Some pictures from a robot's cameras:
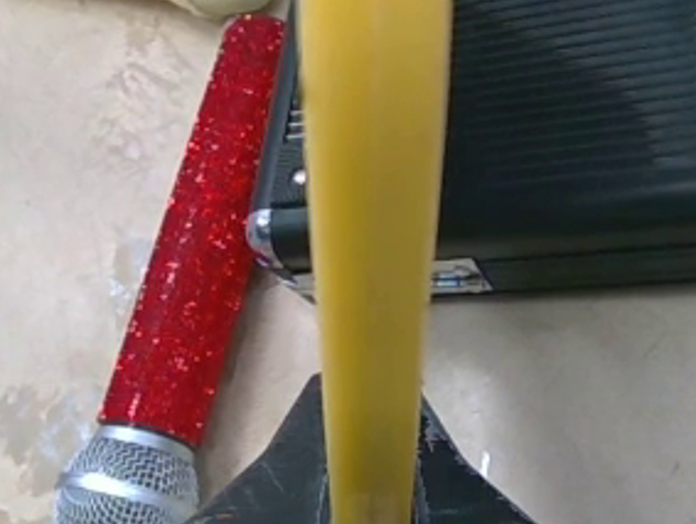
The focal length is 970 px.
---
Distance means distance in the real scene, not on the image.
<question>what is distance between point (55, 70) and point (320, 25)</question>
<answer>around 49.7 centimeters</answer>
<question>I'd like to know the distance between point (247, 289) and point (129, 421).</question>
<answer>around 7.6 centimeters</answer>
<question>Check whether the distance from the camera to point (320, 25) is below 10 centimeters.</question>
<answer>yes</answer>
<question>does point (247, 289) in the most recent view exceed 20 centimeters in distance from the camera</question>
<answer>yes</answer>
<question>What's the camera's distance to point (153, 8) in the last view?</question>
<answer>around 50.6 centimeters</answer>
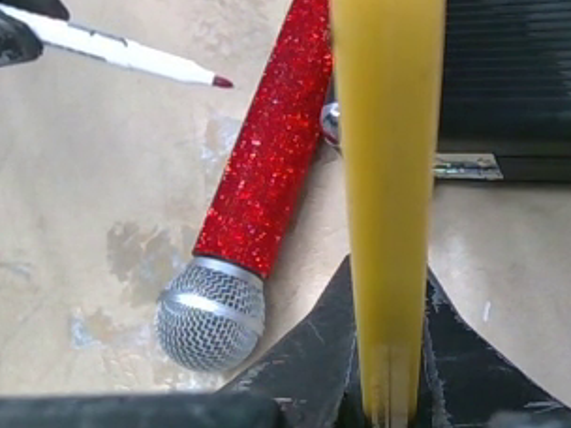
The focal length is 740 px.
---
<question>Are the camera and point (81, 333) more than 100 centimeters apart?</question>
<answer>no</answer>
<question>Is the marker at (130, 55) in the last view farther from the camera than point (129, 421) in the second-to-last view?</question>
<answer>no</answer>
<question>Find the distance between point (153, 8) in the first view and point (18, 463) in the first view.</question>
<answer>around 23.9 centimeters</answer>
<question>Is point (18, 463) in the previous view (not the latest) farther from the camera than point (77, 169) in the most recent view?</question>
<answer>no</answer>
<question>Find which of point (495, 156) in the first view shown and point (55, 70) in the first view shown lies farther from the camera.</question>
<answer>point (55, 70) in the first view shown</answer>
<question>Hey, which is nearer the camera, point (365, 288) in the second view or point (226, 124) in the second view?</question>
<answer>point (365, 288) in the second view</answer>
